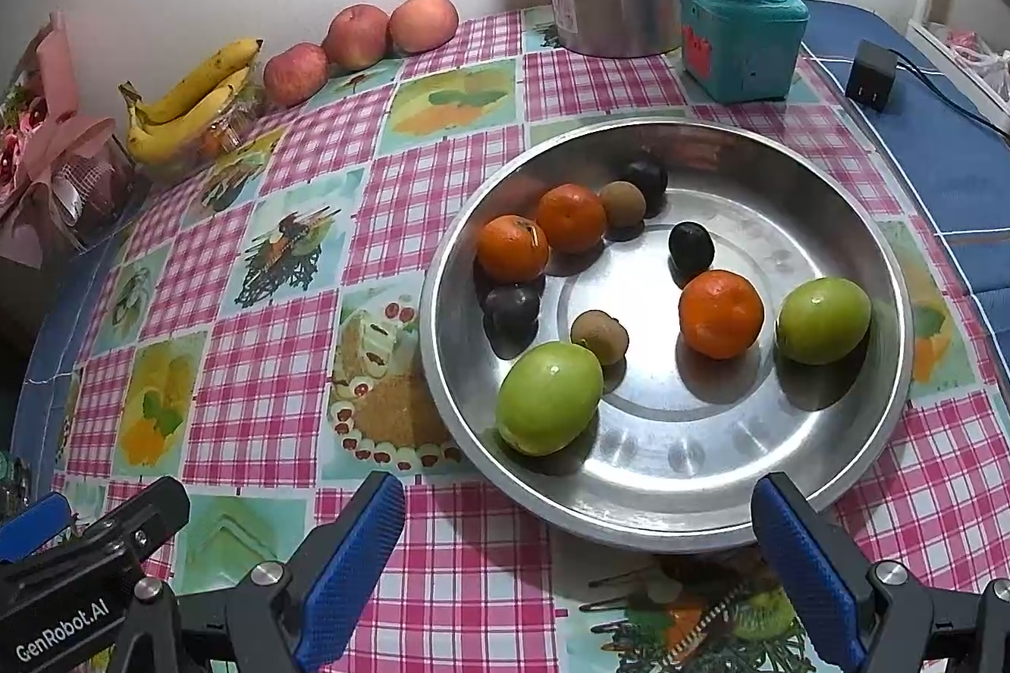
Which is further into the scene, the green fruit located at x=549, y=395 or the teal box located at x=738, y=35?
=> The teal box.
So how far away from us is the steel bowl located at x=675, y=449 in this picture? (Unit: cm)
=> 19.8 cm.
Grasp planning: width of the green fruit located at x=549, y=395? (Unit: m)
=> 0.038 m.
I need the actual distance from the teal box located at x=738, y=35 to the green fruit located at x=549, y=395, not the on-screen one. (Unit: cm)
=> 26.8 cm.
